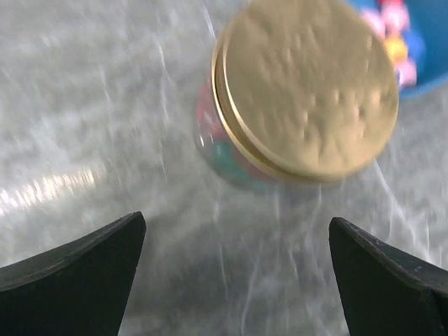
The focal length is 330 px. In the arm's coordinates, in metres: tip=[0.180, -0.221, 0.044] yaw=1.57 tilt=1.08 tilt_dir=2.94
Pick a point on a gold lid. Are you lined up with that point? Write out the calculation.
Gold lid: pixel (306, 75)
Where the gripper would land if it went straight down: (215, 226)
Gap right in the picture ≈ 0.018 m
Gap up in the picture ≈ 0.059 m
Picture right, in the arm's axes = (cos(yaw), sin(yaw)) = (cos(1.57), sin(1.57)) = (0.001, 1.000)
Picture up, in the arm's axes = (-sin(yaw), cos(yaw)) = (-1.000, 0.001)
Move = gap right × picture right + gap up × picture up = 0.018 × (0.001, 1.000) + 0.059 × (-1.000, 0.001) = (-0.059, 0.018) m
New position = tip + move = (0.180, -0.221) + (-0.059, 0.018) = (0.121, -0.203) m
Distance to move = √((-0.059)² + 0.018²) = 0.062 m
Lined up (within 0.02 m)? 0.062 ≥ 0.02, so no
